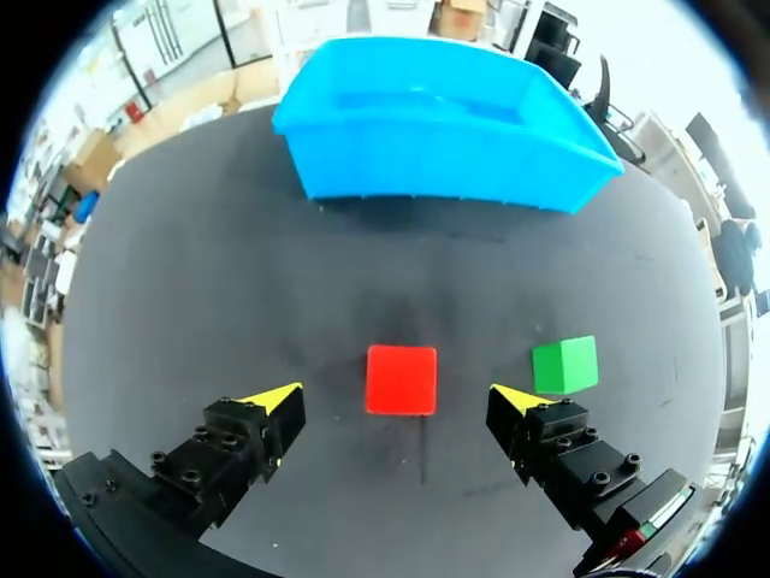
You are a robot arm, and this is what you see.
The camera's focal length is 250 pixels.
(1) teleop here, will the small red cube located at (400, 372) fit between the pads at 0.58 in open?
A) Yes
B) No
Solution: B) No
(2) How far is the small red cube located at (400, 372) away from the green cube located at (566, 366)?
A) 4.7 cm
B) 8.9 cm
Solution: B) 8.9 cm
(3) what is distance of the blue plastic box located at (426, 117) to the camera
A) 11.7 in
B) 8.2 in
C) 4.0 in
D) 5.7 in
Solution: C) 4.0 in
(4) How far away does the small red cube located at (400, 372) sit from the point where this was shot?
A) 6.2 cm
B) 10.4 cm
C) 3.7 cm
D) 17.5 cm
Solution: B) 10.4 cm
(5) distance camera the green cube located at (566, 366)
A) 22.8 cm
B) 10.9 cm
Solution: B) 10.9 cm
